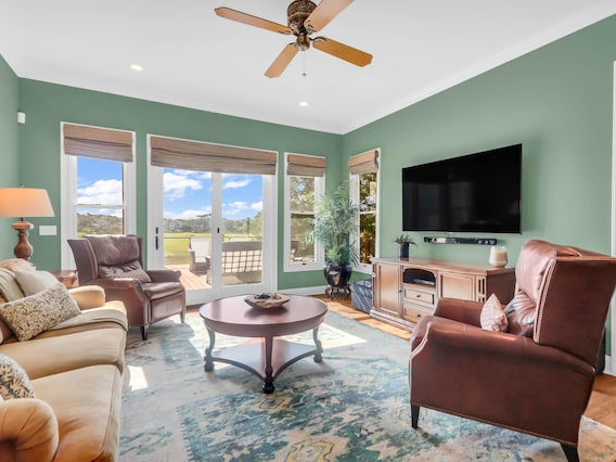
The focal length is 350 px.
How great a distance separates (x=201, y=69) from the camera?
12.1ft

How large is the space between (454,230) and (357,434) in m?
2.53

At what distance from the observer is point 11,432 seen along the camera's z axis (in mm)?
949

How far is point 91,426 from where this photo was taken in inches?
45.7

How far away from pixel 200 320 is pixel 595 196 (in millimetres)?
4019

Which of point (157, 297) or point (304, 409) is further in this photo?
point (157, 297)

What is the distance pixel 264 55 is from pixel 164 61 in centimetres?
102

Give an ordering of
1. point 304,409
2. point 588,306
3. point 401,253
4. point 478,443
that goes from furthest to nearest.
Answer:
point 401,253 > point 304,409 > point 478,443 > point 588,306

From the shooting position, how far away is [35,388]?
142 centimetres

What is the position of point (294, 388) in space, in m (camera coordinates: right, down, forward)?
(-0.09, 1.07, 2.36)

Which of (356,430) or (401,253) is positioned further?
(401,253)

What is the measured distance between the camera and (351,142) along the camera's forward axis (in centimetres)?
563

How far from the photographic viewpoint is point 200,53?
3347mm

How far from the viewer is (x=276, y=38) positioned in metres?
3.06

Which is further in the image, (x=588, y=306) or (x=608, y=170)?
(x=608, y=170)

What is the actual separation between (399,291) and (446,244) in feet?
2.54

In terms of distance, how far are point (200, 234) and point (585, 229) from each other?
4285 millimetres

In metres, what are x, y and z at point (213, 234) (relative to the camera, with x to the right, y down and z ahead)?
(-1.34, 0.05, 4.94)

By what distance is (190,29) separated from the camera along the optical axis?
2934 millimetres

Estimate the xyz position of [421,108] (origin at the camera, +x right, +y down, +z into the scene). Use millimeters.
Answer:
(1405, -1511, 4274)

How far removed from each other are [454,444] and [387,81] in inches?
141

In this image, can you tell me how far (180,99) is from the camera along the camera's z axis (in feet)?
14.9

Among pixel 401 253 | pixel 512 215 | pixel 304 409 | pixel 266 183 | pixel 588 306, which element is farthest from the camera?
pixel 266 183
